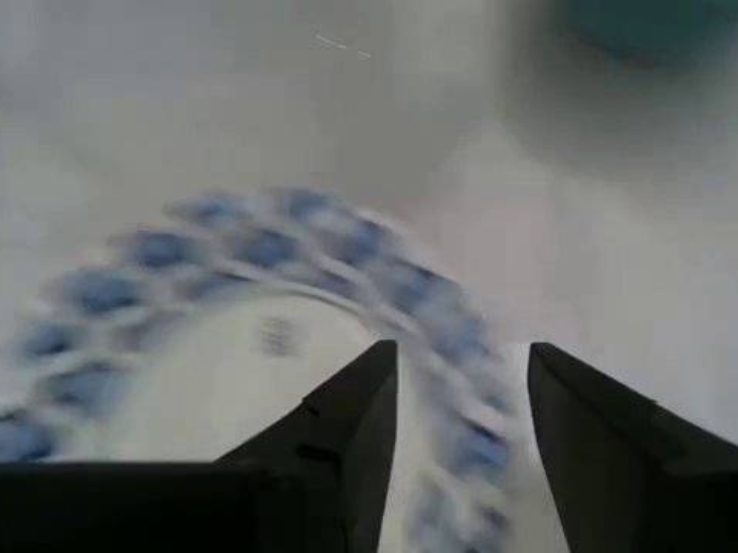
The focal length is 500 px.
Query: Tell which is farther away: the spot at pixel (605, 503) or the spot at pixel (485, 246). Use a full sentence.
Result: Between the spot at pixel (605, 503) and the spot at pixel (485, 246), the object deeper in the scene is the spot at pixel (485, 246).
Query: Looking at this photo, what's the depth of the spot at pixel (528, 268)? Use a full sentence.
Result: From the lens, the spot at pixel (528, 268) is about 10.6 in away.
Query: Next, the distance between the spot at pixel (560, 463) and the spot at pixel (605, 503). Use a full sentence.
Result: The spot at pixel (560, 463) and the spot at pixel (605, 503) are 0.6 in apart.
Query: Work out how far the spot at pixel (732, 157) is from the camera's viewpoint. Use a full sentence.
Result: From where the picture was taken, the spot at pixel (732, 157) is about 10.9 in away.
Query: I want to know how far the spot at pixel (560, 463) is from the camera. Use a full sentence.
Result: Relative to the camera, the spot at pixel (560, 463) sits at a depth of 3.2 in.
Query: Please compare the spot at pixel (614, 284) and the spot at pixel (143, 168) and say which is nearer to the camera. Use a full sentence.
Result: In this photo, of the spot at pixel (614, 284) and the spot at pixel (143, 168), the one closer to the camera is the spot at pixel (614, 284).
